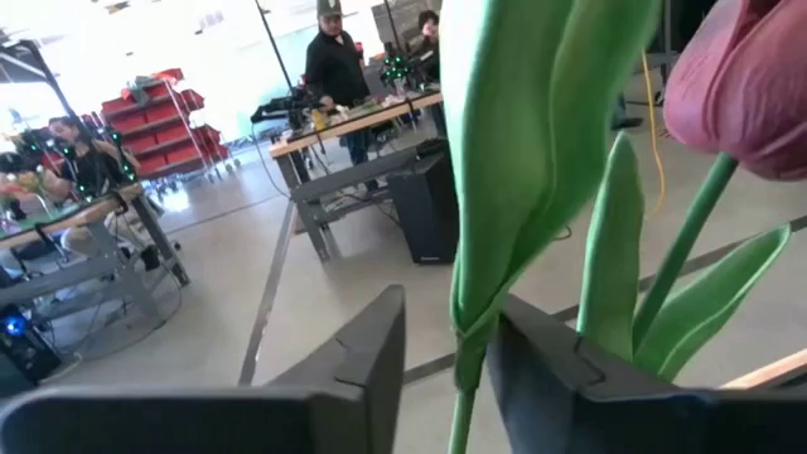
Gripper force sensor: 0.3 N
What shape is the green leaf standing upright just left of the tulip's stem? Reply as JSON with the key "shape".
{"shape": "long and narrow with a pointed tip"}
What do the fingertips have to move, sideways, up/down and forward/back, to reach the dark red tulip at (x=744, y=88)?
The move that takes the tool tip to the dark red tulip at (x=744, y=88), in its own frame, is 0.058 meters right, 0.054 meters up and 0.010 meters back.
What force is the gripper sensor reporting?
0.3 N
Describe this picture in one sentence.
A gripper holds the green stem of an artificial flower, with a pinkish-red tulip to the right and people at workbenches in a bright room behind.
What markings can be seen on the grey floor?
Long dark straight lines
